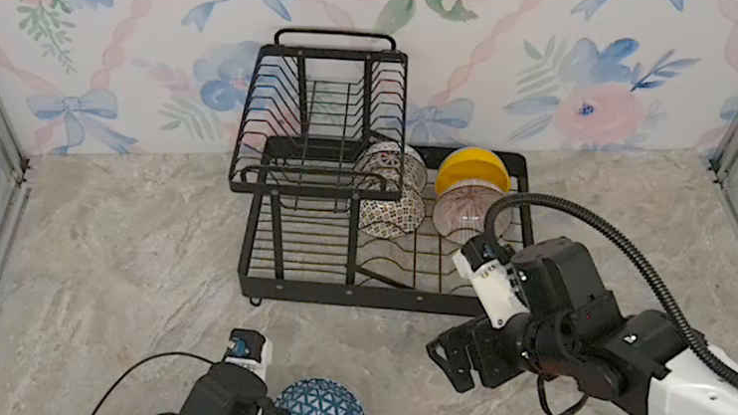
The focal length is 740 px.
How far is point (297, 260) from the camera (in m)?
1.10
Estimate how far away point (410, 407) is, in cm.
95.8
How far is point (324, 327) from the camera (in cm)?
102.8
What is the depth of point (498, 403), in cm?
96.1
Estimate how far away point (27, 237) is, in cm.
113.5
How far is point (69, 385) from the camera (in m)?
0.97
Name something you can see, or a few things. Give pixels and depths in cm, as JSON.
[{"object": "orange dotted patterned bowl", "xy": [403, 215], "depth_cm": 112.2}, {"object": "black wire dish rack", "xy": [340, 211], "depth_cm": 90.3}]
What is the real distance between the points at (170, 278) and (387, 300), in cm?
32.1
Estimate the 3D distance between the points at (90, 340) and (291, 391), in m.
0.34
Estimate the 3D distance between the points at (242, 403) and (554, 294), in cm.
28.7
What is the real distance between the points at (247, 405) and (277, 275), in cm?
36.5
